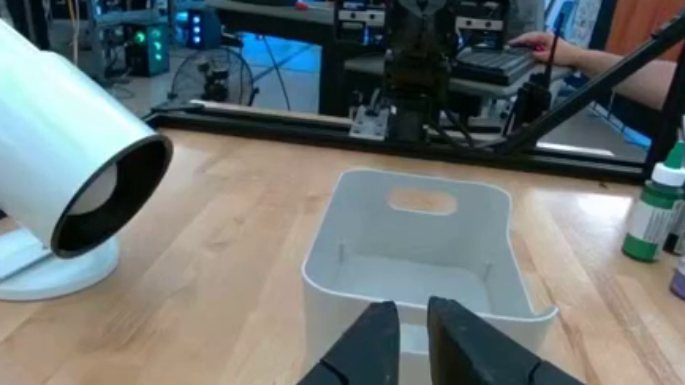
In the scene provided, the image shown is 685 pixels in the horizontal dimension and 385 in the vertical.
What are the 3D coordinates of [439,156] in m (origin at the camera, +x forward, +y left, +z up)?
(0.740, -0.140, 0.052)

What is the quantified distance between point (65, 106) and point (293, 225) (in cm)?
23.4

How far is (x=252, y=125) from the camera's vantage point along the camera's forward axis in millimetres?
767

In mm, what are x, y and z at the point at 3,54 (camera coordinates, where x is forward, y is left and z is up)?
(341, 217, 88)

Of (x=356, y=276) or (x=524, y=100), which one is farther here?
(x=524, y=100)

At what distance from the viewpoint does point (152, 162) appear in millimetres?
394

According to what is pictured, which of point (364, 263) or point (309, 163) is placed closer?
point (364, 263)

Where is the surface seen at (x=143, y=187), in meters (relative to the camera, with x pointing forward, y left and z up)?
(0.402, 0.153, 0.003)

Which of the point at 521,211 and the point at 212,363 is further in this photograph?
the point at 521,211

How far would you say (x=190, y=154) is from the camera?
68.1cm

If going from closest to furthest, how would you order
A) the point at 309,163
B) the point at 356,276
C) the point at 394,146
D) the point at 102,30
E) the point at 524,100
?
the point at 356,276, the point at 309,163, the point at 394,146, the point at 524,100, the point at 102,30

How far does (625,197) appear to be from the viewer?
0.669 m

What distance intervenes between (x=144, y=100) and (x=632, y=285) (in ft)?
11.268

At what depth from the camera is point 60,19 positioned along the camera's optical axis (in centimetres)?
386.6

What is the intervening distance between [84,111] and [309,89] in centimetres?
320.3

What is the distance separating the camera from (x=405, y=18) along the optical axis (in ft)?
1.661

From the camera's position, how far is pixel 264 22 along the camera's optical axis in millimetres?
1240

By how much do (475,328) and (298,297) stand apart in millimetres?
321

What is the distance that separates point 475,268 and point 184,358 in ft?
0.818

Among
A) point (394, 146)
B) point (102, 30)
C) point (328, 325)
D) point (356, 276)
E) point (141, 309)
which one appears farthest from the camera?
point (102, 30)

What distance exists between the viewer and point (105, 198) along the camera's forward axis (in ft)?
1.254

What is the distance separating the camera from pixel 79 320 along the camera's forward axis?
35.2cm

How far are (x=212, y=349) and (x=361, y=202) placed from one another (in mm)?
171
